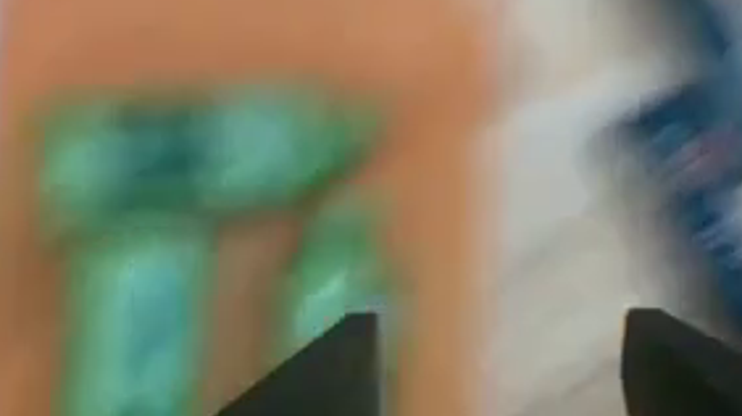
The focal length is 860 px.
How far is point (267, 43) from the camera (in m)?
0.291
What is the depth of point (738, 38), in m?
0.353
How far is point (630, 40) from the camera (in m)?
0.344
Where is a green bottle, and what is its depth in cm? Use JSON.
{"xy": [140, 269], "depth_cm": 23.1}
